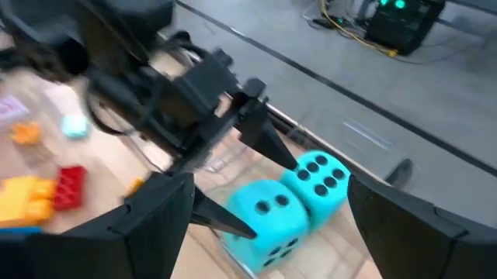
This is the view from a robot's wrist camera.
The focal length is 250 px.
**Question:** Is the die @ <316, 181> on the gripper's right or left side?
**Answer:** Right

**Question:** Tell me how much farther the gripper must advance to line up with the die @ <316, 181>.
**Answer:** 18.9 cm

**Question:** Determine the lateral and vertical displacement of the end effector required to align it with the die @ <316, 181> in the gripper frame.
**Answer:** Right: 7.6 cm, down: 10.8 cm

